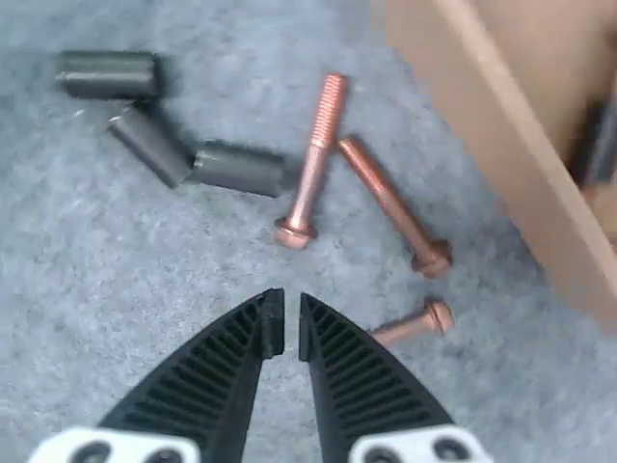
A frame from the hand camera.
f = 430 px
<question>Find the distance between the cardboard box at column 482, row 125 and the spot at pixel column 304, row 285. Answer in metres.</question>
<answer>0.108 m</answer>
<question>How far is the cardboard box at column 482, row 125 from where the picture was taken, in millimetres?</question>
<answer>150 mm</answer>
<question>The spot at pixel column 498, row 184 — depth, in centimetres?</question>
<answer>18.5 cm</answer>
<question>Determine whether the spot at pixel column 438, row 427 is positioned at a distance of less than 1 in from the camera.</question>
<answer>no</answer>
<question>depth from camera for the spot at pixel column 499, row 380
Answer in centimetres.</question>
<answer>23.9 cm</answer>
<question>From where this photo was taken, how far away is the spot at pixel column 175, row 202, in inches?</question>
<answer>7.6 in</answer>
